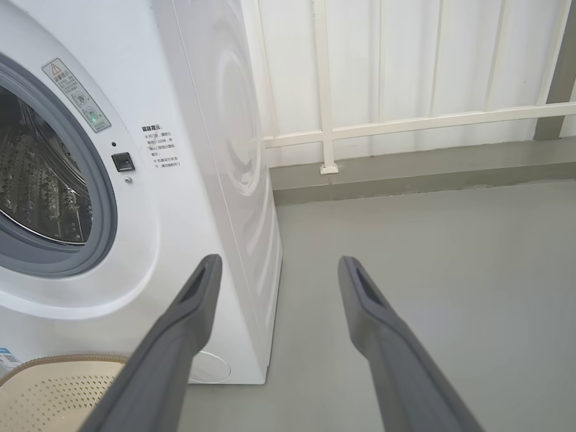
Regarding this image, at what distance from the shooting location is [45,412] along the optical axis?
20.70 inches

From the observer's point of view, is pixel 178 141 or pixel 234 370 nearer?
pixel 178 141

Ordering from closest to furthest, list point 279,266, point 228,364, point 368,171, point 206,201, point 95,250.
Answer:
point 206,201
point 95,250
point 228,364
point 279,266
point 368,171

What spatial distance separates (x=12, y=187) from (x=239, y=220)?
53.9 cm

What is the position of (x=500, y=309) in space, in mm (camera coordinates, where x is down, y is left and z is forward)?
(194, -439, 619)

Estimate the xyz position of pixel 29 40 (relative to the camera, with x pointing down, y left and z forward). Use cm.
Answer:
(-18.2, 26.7, 27.7)

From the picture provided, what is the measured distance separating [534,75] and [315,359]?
118.3 centimetres

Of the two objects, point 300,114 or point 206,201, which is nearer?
point 206,201

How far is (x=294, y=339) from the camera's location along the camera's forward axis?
2.081ft

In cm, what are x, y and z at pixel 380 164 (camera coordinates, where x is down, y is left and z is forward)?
(-20.8, -37.3, 120.1)

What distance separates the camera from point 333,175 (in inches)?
45.85

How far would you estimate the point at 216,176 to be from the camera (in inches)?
14.67

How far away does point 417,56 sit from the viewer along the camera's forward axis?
1003 mm

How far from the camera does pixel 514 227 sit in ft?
2.751

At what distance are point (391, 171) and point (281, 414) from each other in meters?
0.891

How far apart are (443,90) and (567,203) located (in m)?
0.524

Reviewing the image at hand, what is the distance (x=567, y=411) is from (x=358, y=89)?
39.11 inches

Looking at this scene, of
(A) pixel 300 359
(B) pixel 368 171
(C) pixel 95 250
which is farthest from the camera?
(B) pixel 368 171

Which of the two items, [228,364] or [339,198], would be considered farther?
[339,198]

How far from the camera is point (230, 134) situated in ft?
1.440

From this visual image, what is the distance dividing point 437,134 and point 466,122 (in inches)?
4.96

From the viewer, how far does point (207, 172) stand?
34.8 cm

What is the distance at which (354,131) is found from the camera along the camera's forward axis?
108.7 cm
